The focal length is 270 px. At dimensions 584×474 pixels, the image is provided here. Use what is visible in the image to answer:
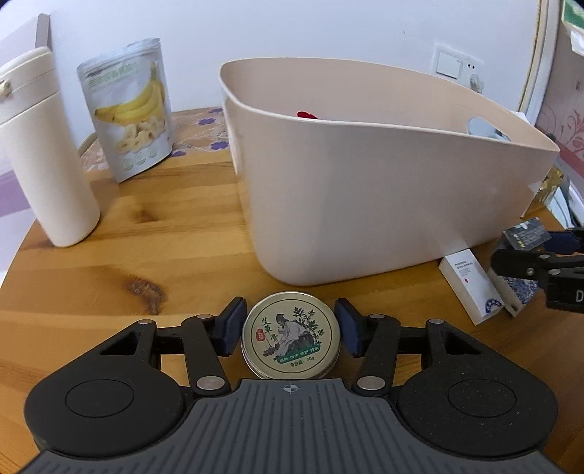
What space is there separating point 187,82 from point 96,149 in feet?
0.648

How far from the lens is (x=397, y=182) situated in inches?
4.43

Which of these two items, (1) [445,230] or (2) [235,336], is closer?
(2) [235,336]

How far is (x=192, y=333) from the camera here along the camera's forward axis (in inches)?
3.45

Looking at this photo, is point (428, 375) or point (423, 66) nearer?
point (428, 375)

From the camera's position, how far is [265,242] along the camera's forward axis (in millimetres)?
151

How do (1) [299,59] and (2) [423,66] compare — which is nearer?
(1) [299,59]

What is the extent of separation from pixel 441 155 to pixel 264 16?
433mm

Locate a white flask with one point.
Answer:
(44, 153)

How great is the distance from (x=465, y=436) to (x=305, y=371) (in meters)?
0.088

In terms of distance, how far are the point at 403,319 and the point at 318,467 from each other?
14.5 centimetres

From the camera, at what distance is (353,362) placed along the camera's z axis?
13.8 cm

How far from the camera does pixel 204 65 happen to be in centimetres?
39.0

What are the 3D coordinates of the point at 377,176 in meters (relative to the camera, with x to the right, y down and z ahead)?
(0.036, -0.026, 0.108)

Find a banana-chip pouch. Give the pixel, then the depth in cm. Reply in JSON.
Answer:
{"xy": [131, 109], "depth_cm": 23.5}

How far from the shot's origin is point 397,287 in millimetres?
182

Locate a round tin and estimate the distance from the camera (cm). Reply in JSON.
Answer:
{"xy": [290, 337], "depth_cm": 12.5}

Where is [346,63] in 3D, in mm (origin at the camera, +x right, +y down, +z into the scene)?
(59, -186, 242)

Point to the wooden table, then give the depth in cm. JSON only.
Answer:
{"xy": [164, 262], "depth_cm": 19.0}

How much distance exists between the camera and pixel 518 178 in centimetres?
13.5

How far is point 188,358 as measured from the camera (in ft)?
0.234
